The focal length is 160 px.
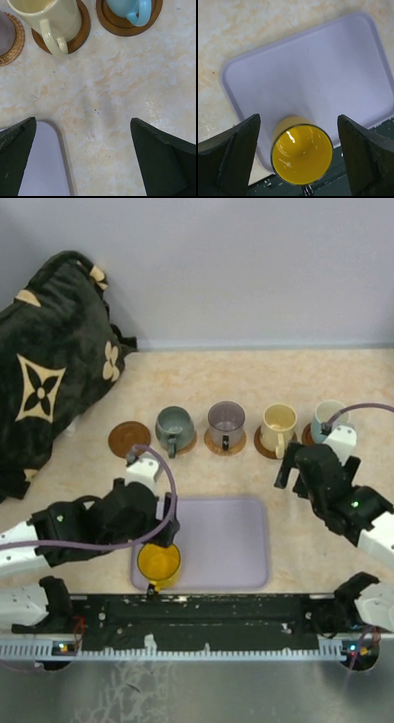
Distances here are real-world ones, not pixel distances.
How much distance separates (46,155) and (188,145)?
0.249 meters

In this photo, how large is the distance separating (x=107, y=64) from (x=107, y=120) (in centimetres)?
9.6

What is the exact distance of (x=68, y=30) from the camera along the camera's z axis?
0.247 meters

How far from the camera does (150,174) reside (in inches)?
4.30

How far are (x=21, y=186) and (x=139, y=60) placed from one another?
30.8 cm

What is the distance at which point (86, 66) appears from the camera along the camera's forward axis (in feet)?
0.927

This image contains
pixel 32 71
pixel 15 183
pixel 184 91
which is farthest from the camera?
pixel 32 71

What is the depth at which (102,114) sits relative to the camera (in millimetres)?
275

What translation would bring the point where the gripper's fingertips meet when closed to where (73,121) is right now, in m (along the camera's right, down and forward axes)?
(-0.030, 0.021, 0.131)

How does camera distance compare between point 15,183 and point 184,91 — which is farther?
point 184,91

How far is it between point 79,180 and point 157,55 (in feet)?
0.820

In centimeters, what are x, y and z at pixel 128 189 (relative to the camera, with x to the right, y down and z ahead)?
(4.9, 15.2, 26.4)

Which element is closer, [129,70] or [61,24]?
[61,24]

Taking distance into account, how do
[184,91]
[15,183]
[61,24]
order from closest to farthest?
[15,183] < [61,24] < [184,91]

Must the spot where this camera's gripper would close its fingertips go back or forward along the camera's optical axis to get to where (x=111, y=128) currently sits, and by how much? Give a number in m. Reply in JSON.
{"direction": "forward", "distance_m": 0.124}

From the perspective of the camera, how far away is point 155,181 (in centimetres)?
10.2

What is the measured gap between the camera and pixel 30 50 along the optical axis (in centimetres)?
29.5

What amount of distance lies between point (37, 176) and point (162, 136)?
10.23 inches

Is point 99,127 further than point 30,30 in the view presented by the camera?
No

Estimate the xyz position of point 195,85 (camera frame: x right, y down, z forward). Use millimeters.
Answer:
(155, -20, 263)

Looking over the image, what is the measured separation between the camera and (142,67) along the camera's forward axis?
27.3 centimetres

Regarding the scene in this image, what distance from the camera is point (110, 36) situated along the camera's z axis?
28.1 cm

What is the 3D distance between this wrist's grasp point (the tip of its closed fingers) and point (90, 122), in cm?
13.0

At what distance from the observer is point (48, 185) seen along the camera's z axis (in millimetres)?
275

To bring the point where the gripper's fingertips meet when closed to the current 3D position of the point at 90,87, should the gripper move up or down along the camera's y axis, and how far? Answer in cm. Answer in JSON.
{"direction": "up", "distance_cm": 4.0}

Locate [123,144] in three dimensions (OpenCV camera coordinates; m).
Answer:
(0.043, 0.077, 0.269)

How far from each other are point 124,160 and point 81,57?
19.3 cm
